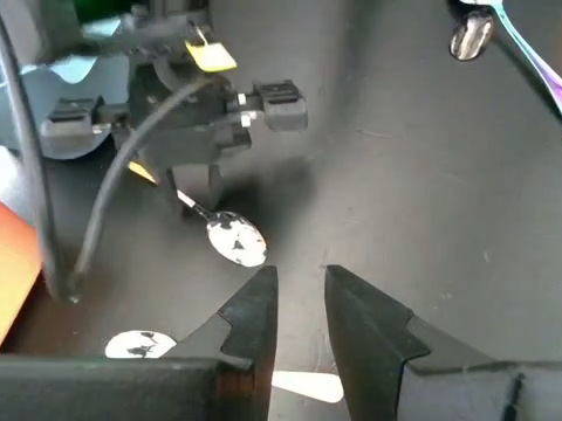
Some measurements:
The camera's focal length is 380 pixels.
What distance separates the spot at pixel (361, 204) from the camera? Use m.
Looks like 0.320 m.
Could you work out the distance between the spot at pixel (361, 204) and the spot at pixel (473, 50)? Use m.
Close to 0.195 m.
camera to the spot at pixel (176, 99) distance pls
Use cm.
The spot at pixel (176, 99) sits about 21.3 cm away.
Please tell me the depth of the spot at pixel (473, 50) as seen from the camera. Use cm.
About 36.9 cm.
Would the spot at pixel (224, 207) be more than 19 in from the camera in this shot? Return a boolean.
false
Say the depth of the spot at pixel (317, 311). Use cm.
It's roughly 28.7 cm from the lens.
